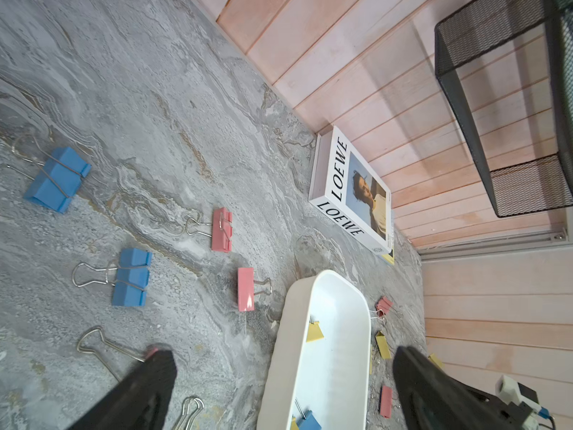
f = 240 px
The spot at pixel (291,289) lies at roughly 35.7 centimeters from the camera.
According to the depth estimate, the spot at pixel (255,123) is 40.6 centimeters from the camera.
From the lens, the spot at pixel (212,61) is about 37.2 centimeters away.
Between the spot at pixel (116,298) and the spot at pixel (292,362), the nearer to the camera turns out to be the spot at pixel (116,298).
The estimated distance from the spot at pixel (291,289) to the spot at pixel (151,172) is 23.5 centimeters.
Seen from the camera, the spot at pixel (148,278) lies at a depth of 23.9 centimeters.
